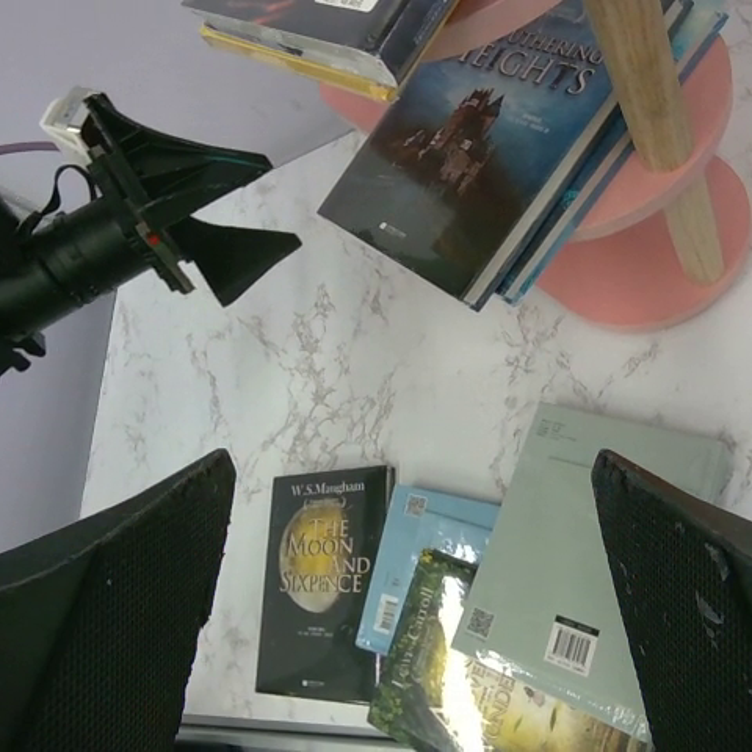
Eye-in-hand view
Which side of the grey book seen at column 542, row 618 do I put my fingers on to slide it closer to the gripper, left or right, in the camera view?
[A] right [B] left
A
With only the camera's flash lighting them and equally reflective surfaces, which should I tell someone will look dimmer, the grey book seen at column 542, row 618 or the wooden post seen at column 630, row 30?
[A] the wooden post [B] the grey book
B
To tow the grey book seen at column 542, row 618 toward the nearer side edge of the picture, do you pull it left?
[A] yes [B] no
B
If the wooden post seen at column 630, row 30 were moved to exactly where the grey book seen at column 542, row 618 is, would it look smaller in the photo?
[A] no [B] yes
B
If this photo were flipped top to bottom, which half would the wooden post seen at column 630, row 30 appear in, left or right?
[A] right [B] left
A
